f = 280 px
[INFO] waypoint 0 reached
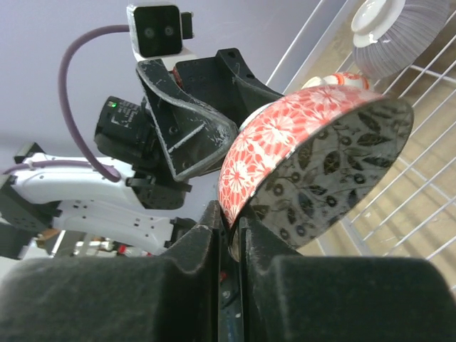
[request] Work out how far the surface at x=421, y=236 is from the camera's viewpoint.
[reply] Approximately 27.8 cm.
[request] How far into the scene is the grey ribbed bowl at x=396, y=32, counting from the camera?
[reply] Approximately 30.5 cm.
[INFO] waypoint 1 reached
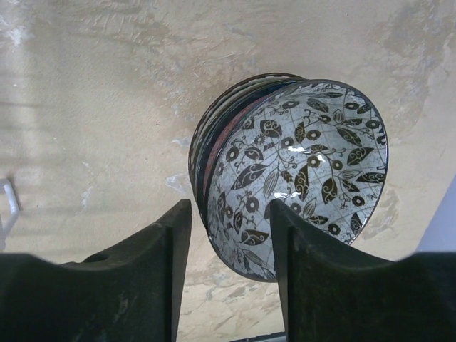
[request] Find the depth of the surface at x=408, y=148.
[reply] Approximately 31.6 cm.
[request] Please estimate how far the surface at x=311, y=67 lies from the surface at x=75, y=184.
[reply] Approximately 21.9 cm.
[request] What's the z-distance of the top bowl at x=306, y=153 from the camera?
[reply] Approximately 19.6 cm.
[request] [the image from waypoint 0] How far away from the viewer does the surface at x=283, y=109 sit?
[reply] Approximately 12.0 cm.
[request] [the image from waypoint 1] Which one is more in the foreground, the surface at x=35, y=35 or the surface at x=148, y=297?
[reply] The surface at x=148, y=297.
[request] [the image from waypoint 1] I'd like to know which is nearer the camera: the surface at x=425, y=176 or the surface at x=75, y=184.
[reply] The surface at x=75, y=184.
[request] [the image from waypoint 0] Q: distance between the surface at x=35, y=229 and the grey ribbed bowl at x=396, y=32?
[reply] Approximately 58.8 cm.
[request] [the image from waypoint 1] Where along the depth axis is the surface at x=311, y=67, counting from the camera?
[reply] Approximately 23.8 cm.
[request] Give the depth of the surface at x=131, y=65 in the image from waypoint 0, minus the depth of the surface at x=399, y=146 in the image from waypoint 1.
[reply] 31.8 cm.
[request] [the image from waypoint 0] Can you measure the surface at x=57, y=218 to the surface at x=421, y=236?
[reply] Approximately 51.4 cm.
